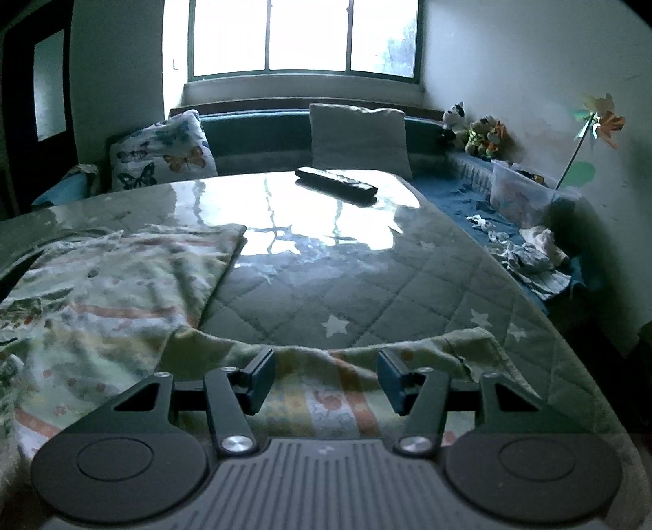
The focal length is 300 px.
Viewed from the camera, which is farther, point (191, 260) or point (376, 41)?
point (376, 41)

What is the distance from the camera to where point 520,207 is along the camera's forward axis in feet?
3.704

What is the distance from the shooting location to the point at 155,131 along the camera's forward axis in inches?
54.17

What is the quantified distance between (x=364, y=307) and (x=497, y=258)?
34.72 inches

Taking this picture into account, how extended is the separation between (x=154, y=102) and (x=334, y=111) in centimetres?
118.7

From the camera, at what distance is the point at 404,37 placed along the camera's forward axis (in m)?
2.031

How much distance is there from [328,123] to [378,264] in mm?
1593

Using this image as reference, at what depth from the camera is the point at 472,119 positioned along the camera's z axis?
168.9cm

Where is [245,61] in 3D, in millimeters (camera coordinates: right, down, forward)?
(-694, -1886, 2017)

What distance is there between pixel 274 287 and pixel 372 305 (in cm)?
8.8

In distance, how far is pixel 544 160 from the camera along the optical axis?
3.826 ft

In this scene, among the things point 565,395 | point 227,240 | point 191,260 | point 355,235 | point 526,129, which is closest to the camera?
point 565,395

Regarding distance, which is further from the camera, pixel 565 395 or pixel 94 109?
pixel 94 109

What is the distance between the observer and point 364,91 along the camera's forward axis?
7.228 feet

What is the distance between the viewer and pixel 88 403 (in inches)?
5.66

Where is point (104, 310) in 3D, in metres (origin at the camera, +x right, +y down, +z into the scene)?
(-0.202, 0.026, 0.221)

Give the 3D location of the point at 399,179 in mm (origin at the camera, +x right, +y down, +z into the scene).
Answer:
(148, -207, 573)

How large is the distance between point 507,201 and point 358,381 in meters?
1.387

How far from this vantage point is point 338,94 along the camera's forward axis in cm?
219.3

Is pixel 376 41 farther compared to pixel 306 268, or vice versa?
pixel 376 41

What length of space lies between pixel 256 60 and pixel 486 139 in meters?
1.948

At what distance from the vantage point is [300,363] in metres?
0.192

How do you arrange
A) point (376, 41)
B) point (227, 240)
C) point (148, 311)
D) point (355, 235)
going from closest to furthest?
point (148, 311), point (227, 240), point (355, 235), point (376, 41)
